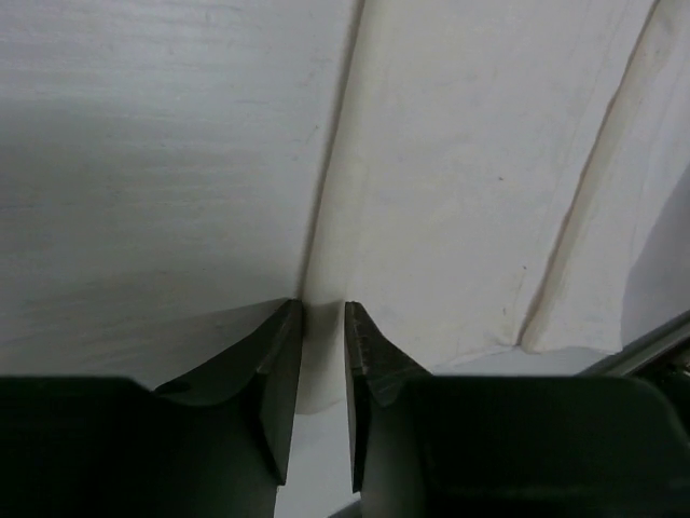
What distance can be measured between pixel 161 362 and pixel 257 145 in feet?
0.232

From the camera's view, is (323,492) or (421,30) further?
(323,492)

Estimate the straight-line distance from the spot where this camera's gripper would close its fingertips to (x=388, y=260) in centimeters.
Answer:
3.1

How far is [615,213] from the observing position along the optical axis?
24.8cm

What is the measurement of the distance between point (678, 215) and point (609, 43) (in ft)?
0.673

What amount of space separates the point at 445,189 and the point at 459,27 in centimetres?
5.4

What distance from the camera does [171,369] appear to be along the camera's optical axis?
3.39 inches

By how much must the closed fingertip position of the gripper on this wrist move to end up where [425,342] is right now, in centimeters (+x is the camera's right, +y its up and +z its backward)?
(4.6, -1.9, -4.3)

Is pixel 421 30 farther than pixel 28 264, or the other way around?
pixel 421 30

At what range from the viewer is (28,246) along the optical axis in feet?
0.317

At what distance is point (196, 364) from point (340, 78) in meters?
0.085

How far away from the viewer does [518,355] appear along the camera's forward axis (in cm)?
25.6

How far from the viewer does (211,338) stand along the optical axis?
0.440ft

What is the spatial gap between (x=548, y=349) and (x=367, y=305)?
6.72 inches

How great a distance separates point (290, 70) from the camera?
11.2 cm

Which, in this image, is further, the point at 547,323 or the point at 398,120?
the point at 547,323

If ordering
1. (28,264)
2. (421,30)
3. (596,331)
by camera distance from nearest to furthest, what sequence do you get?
(28,264), (421,30), (596,331)

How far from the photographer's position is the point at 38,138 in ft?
0.294

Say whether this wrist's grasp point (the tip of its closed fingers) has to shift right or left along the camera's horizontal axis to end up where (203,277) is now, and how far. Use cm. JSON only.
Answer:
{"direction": "left", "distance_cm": 3.4}

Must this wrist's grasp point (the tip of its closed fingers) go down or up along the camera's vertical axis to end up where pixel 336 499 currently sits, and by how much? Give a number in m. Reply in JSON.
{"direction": "down", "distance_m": 0.103}

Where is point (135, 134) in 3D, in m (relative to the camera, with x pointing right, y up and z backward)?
(-0.048, 0.030, -0.099)

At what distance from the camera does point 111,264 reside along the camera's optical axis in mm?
109

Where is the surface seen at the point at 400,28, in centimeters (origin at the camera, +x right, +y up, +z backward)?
(1.9, 6.8, -12.2)

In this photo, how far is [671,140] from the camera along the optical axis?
25.1 centimetres

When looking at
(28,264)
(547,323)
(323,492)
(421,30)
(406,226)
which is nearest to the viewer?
(28,264)

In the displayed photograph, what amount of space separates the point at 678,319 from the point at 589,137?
0.359 metres

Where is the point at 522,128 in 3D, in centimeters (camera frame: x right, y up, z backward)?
(7.6, 5.5, -17.2)
